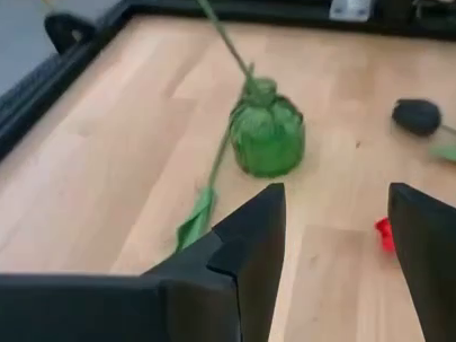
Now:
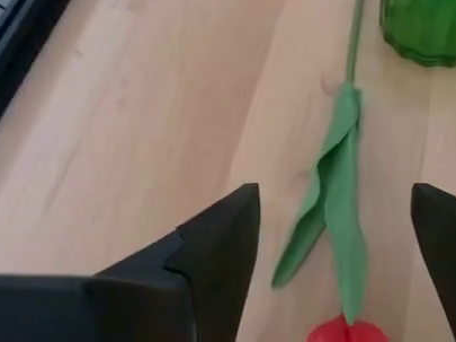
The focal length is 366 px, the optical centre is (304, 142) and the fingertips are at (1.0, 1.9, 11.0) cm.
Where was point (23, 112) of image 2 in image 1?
out of view
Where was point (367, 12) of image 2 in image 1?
[230, 145]
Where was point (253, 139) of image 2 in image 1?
[146, 219]
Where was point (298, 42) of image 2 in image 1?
[185, 161]
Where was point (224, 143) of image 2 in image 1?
[126, 222]
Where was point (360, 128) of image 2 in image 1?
[210, 210]
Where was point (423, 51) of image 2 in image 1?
[256, 170]
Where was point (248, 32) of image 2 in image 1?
[154, 154]
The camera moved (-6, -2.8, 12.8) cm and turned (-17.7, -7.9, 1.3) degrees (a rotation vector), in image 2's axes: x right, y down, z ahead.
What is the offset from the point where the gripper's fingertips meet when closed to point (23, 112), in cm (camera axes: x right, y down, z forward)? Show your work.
Same point in image 1: out of view, so can't triangulate
Depth ~ 21.9 cm
Right of the camera ~ -17.1 cm
Down from the camera ~ -1.8 cm
From the fingertips = (right, down, depth) - fingertips = (-17.1, -1.8, 21.9) - (1.0, 1.9, 11.0) = (-18.1, -3.7, 10.9) cm
Between the fingers? no
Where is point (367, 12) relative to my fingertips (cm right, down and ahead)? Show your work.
Same point in image 1: (230, 145)
Lens distortion: small
Without the rotation = (230, 145) rotated by (17.7, 7.9, -1.3) degrees = (278, 31)
Shift in x = 278 - 367 = -89 px
Pixels from centre = 278 - 304 = -26 px
Depth = (focal length * move right - pixels from centre * move ahead) / shift = (366 * (-6) - (-26) * 12.8) / (-89) = (-2196 - (-332.8)) / (-89) = -1863.2 / (-89) = 20.9 cm
Right of the camera = (x - centre x) * depth / focal length = (367 - 304) * 20.9 / 366 = 3.6 cm
Down from the camera = (y - centre y) * depth / focal length = (12 - 142) * 20.9 / 366 = -7.4 cm
From the fingertips = (right, down, depth) - fingertips = (3.6, -7.4, 20.9) - (1.0, 1.9, 11.0) = (2.6, -9.3, 9.9) cm
Between the fingers? no
